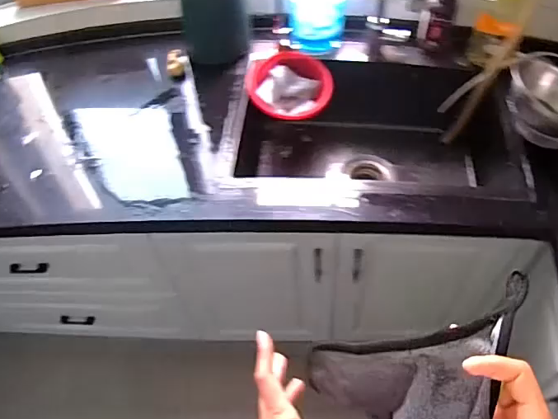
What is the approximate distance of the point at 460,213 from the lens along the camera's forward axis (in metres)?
0.87

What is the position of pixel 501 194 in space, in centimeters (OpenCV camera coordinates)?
(42.0, -3.8, 90.4)

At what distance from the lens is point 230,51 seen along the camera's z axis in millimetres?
1124

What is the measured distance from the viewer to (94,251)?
111.1 centimetres

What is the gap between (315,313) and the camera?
1.23 meters

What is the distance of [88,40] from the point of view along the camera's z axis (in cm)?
123.7

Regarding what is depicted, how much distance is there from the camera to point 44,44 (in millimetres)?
1220

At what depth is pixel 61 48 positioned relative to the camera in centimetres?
125.7

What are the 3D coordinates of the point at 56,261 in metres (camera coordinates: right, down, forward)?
(-0.548, 0.102, 1.147)

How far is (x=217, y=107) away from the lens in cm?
122.6

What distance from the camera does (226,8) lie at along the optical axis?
108.0 cm
